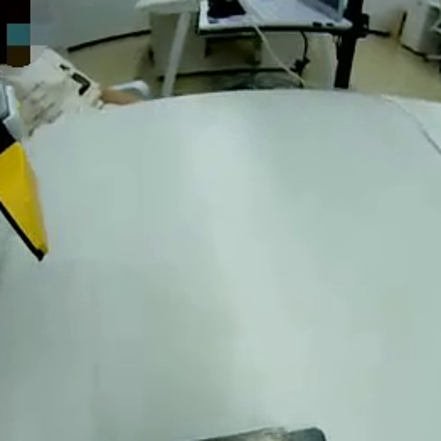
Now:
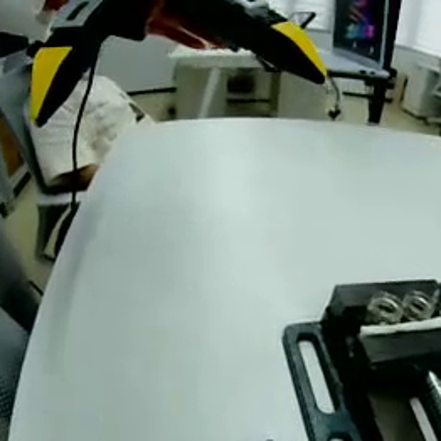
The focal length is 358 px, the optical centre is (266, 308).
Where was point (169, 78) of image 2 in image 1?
[144, 20]
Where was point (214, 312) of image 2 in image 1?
[63, 434]
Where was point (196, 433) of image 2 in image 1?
out of view
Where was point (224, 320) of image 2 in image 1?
out of view
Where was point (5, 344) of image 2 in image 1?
out of view
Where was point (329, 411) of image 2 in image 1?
out of view
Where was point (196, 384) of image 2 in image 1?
out of view
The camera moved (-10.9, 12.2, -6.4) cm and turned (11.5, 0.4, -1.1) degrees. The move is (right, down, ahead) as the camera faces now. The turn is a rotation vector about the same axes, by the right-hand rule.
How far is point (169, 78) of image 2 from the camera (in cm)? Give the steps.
Match in image 1: (144, 20)
Lens distortion: too large to triangulate
Estimated depth ≈ 339.6 cm
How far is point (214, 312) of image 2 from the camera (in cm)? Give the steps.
Match in image 1: (63, 434)
Lens distortion: too large to triangulate
Estimated depth ≈ 25.1 cm
